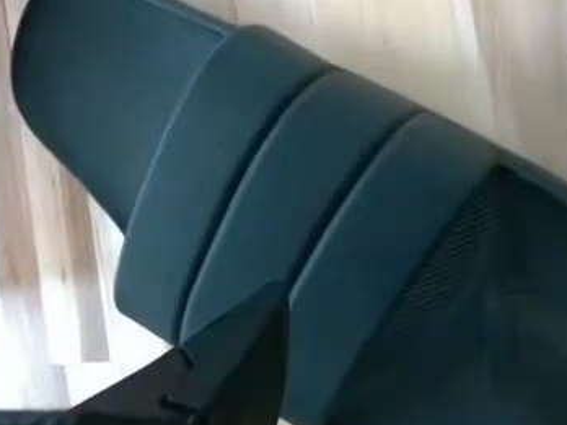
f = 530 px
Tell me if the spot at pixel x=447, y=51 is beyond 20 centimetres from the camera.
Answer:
Nope
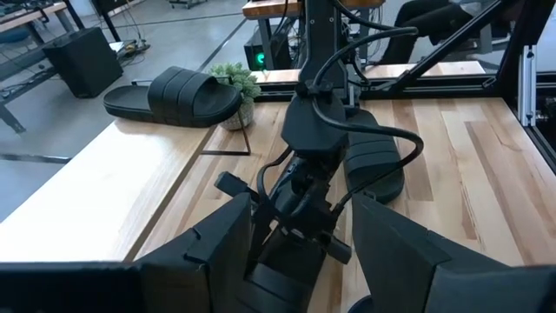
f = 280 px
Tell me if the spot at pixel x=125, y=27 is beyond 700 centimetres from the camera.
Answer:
Nope
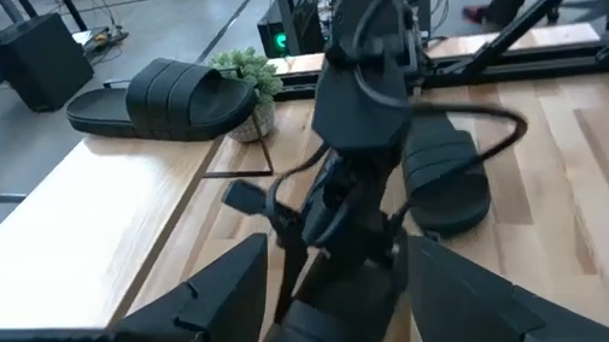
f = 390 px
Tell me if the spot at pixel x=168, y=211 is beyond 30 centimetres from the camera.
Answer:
Yep
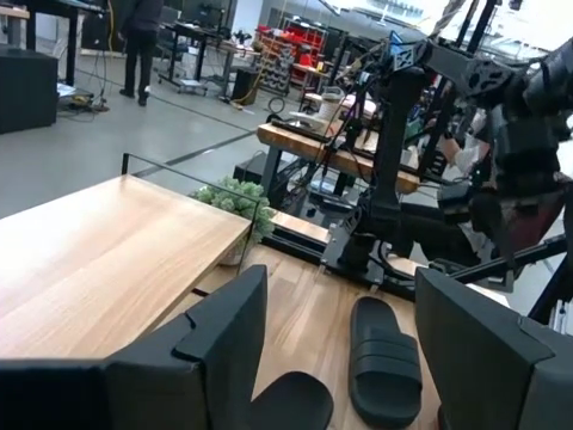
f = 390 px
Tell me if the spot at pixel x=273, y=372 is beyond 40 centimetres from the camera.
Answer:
Yep
